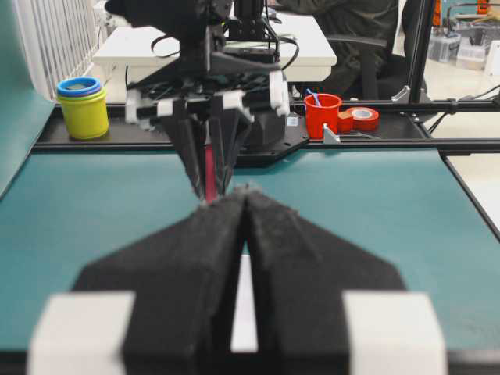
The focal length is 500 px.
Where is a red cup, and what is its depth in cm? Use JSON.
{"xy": [318, 116], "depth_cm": 80.4}
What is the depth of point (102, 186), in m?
0.69
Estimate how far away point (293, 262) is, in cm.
6.6
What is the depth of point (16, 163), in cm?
71.1
